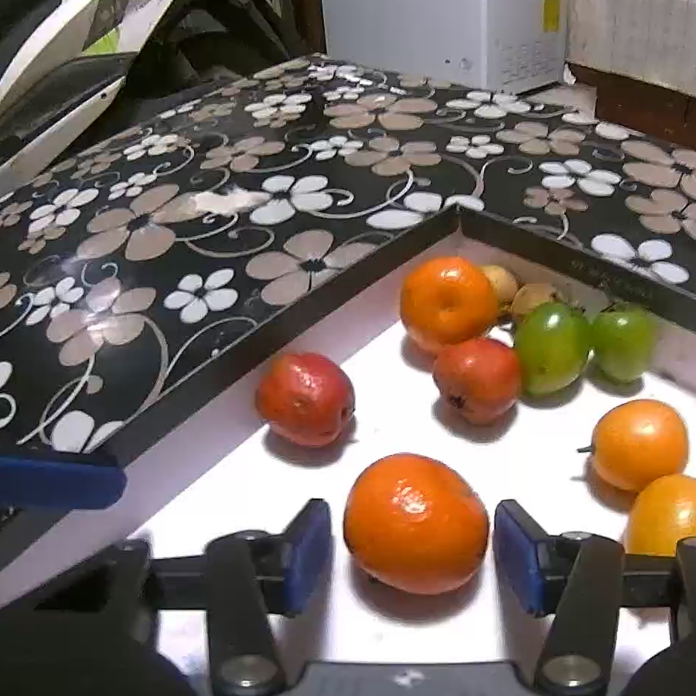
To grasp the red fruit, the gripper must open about 3.5 cm.
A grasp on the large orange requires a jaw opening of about 4.0 cm.
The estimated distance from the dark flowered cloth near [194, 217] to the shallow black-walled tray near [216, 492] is 22.6 cm.
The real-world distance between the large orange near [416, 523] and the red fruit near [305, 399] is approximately 6.5 cm.
